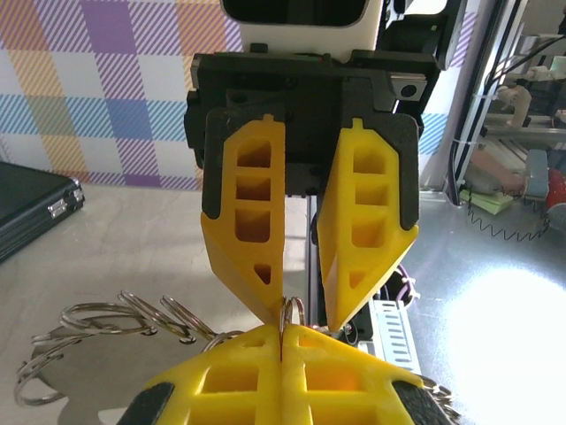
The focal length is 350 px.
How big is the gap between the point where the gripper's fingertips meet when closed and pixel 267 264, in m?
0.023

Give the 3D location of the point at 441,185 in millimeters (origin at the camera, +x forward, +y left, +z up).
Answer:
(752, -356, 61)

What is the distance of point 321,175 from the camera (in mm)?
157

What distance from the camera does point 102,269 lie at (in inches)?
21.07

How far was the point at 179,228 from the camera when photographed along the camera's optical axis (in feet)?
2.056

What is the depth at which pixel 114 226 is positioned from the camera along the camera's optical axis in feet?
2.055

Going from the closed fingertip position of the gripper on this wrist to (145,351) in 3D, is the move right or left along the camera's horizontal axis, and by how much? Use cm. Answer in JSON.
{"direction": "left", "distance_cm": 16.4}

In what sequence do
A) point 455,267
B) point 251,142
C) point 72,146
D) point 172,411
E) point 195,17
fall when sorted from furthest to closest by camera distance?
point 72,146 > point 195,17 > point 455,267 > point 251,142 > point 172,411

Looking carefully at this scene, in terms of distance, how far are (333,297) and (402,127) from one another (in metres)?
0.061

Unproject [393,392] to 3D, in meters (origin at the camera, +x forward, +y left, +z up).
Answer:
(0.060, -0.020, -0.031)

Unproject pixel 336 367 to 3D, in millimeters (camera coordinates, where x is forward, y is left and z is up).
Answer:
(72, -12, -32)

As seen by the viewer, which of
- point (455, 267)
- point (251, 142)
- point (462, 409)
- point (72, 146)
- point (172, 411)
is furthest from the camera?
point (72, 146)

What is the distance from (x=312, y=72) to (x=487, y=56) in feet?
2.051

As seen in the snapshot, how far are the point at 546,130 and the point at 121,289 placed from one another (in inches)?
47.69

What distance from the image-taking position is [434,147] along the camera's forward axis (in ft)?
2.347

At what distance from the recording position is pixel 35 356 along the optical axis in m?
0.411

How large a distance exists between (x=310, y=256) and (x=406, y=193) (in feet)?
1.551

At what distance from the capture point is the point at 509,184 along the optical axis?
72.2 cm

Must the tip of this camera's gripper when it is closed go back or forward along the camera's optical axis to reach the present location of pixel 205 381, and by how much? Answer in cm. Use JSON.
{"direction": "back", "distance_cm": 2.4}

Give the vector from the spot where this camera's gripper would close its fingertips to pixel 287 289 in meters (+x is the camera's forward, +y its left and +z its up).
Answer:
(0.422, -0.014, -0.076)

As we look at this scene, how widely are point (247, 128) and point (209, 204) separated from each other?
0.029 m

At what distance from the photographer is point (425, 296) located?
505 mm

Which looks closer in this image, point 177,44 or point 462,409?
point 462,409

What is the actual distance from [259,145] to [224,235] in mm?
33

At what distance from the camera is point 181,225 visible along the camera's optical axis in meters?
0.635

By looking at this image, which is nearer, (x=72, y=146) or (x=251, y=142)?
(x=251, y=142)

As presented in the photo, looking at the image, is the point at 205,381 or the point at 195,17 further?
the point at 195,17
